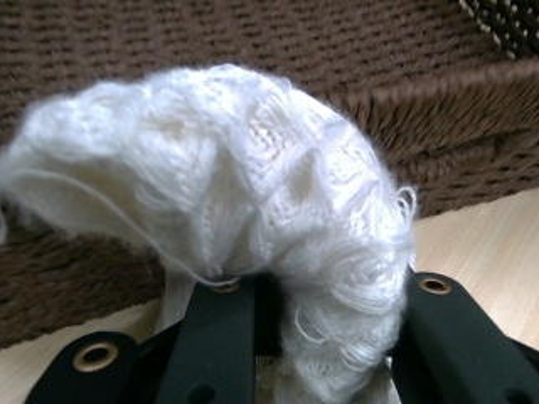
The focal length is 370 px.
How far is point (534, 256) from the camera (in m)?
0.21
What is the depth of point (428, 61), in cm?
27.2
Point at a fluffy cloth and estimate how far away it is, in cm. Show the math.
Position in the image: (196, 164)
Edge pixels: (87, 91), (398, 324)
Size in the image = √((398 − 87)² + (324 − 91)²) = 389 px
Physical size ≈ 6.9 cm
Distance from the camera = focal length × physical size / size in the image = 370 × 6.9 / 389 = 6.6 cm
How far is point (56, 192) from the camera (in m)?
0.06
